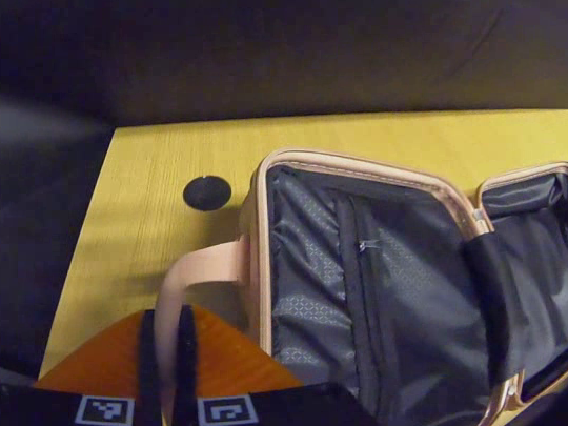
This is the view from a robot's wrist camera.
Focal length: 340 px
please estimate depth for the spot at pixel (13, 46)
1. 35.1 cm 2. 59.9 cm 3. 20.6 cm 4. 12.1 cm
3
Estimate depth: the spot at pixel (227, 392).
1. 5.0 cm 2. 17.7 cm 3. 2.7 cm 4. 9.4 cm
4
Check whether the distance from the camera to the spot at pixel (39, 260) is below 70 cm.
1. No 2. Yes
2
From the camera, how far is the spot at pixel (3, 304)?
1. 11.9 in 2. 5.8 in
1
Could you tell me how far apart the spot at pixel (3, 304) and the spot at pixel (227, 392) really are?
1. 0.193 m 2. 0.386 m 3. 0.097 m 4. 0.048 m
2
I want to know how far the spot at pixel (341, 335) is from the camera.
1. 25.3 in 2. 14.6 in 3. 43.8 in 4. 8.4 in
4
